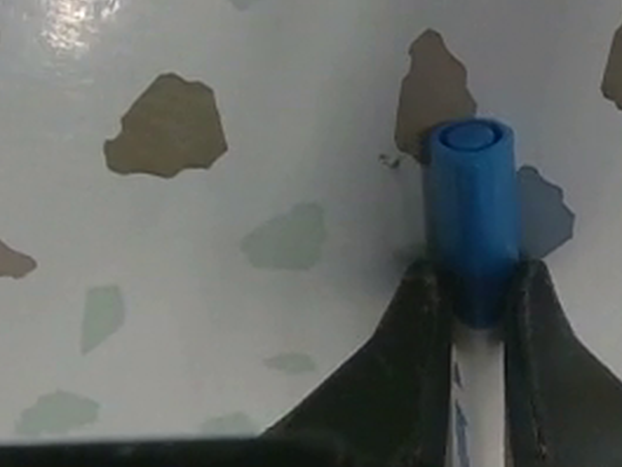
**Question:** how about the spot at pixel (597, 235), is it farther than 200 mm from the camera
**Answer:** no

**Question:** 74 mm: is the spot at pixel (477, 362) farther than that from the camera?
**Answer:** yes

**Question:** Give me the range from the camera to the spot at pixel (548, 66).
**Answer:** 128 mm

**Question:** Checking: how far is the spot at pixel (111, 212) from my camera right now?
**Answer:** 148 mm

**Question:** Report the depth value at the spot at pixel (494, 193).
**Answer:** 132 mm

